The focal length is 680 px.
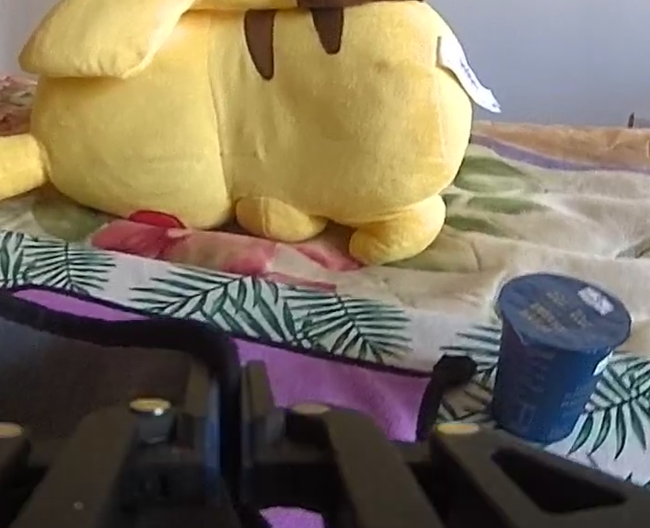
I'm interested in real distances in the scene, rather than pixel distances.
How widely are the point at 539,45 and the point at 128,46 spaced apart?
3.616 ft

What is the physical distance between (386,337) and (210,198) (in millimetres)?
203

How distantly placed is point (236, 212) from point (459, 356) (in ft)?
0.791

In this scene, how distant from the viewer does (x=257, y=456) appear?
0.095m

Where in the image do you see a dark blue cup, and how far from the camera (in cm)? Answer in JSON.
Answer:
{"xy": [558, 360], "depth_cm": 29.1}

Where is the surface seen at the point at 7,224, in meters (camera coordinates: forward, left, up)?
(0.512, 0.257, 0.030)

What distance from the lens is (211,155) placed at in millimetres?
512

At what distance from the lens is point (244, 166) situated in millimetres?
514

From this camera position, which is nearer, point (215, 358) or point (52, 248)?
point (215, 358)

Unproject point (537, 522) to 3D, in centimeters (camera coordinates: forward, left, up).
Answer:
(6.7, -2.3, -2.8)

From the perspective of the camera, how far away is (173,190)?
1.695 ft

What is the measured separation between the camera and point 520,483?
0.262 ft

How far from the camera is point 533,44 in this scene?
135.3 cm

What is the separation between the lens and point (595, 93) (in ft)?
4.471

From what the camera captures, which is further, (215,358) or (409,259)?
(409,259)

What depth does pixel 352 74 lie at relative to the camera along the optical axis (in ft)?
1.562

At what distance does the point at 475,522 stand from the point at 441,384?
11.17 inches

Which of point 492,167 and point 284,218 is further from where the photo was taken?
point 492,167
